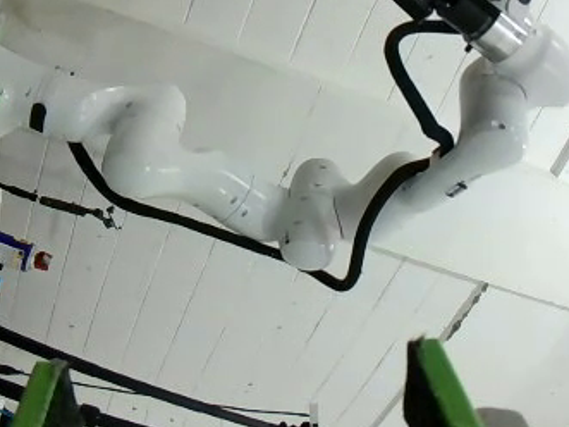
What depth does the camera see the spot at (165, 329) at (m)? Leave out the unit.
2.75
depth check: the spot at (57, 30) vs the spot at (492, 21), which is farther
spot at (57, 30)
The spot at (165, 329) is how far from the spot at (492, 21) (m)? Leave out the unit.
2.31
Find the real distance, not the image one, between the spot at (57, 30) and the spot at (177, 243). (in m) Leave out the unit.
0.98
